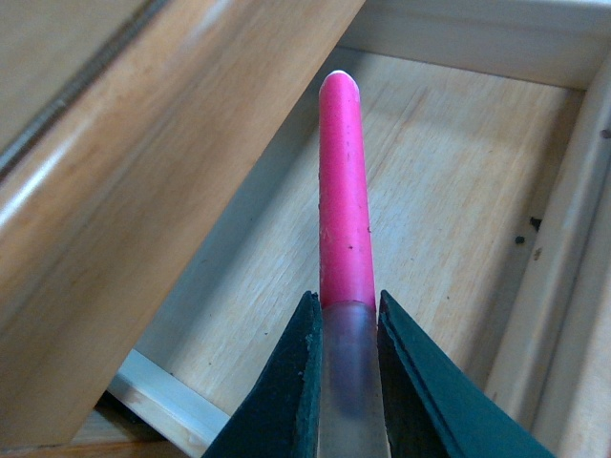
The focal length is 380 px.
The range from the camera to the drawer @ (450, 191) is 27.6 cm.
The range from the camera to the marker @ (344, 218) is 11.5 cm.
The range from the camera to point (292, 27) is 16.8 cm.
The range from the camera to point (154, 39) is 10.4 cm.
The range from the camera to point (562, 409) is 12.6 cm.
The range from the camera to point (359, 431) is 8.2 cm.
